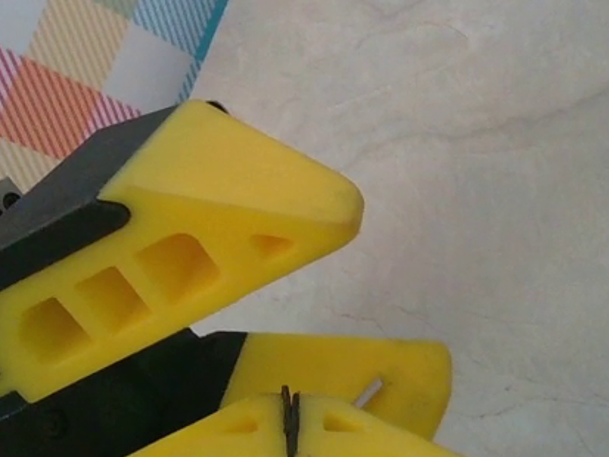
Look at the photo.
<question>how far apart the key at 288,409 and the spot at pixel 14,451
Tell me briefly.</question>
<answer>Approximately 64 mm.</answer>
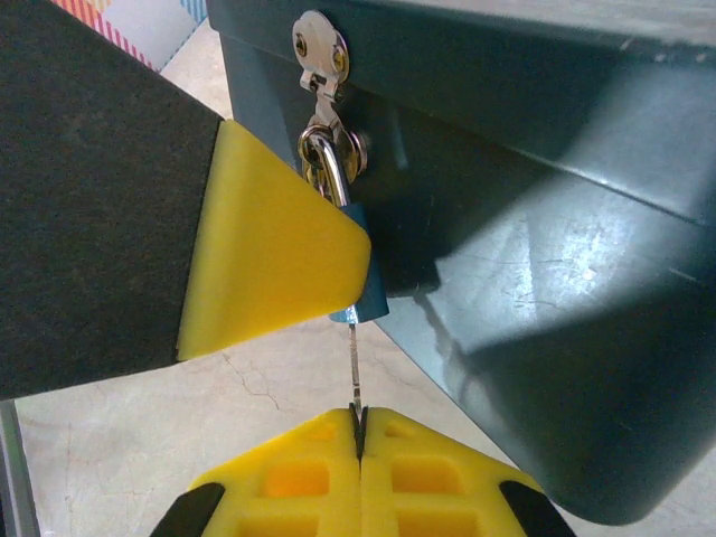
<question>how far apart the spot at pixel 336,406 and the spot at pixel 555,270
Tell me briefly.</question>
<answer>Approximately 152 mm.</answer>
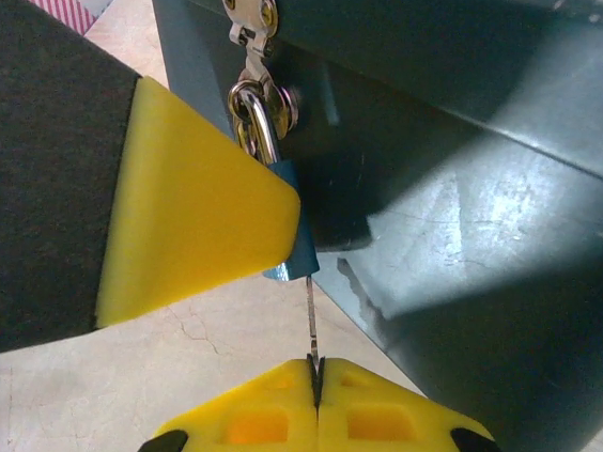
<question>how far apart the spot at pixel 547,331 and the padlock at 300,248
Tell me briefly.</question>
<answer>Approximately 48 mm.</answer>
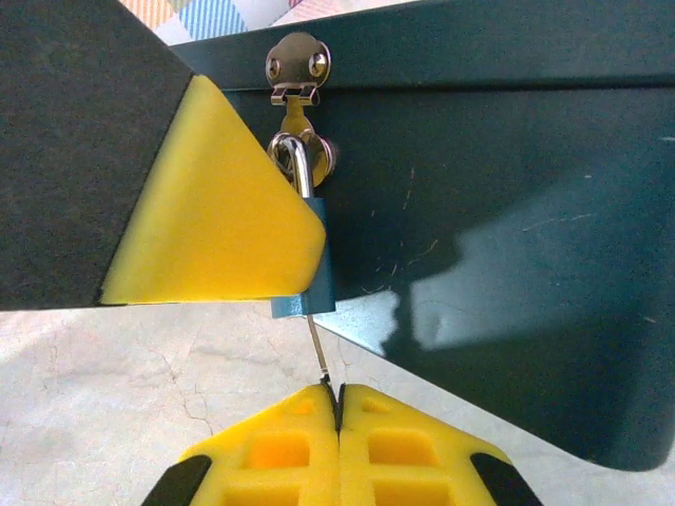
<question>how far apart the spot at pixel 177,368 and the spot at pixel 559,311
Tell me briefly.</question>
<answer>Approximately 225 mm.</answer>
